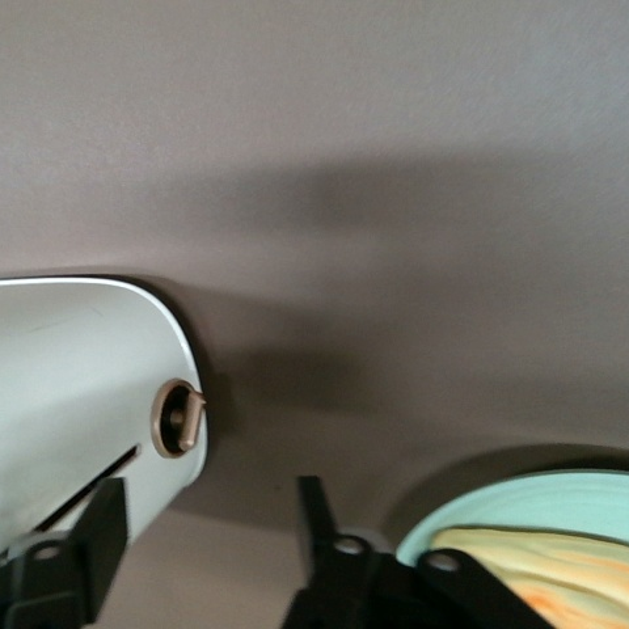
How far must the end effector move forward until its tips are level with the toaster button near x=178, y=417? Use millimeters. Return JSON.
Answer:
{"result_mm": 103}
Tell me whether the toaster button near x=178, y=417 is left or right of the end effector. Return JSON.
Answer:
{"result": "left"}
